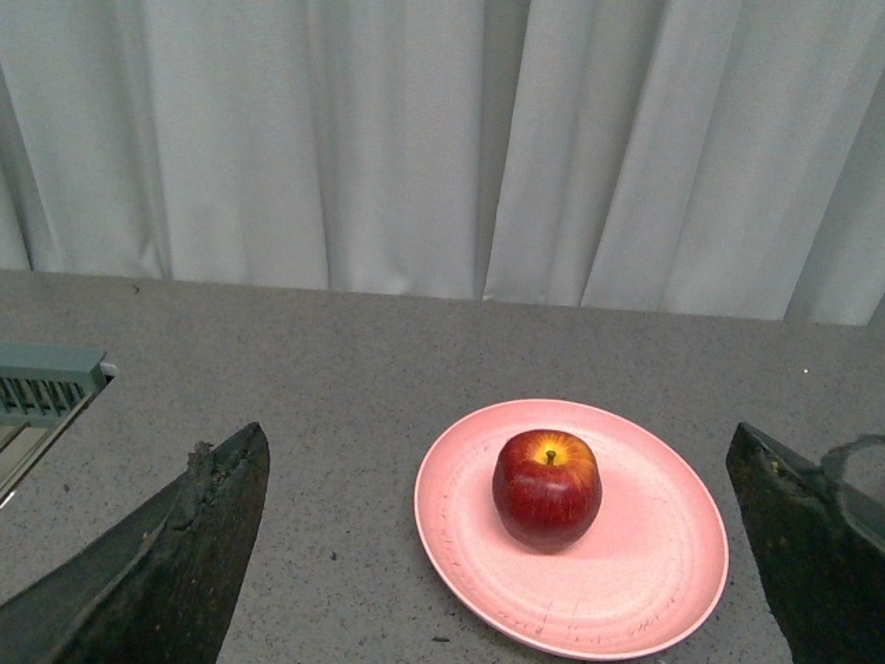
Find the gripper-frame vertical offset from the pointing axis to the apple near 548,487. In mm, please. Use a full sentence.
In the gripper's frame, the vertical correction needed to align with the apple near 548,487 is 196 mm down.
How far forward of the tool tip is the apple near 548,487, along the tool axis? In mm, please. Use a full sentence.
The forward offset of the apple near 548,487 from the gripper's fingertips along the gripper's pointing direction is 184 mm.
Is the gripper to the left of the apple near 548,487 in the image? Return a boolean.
true
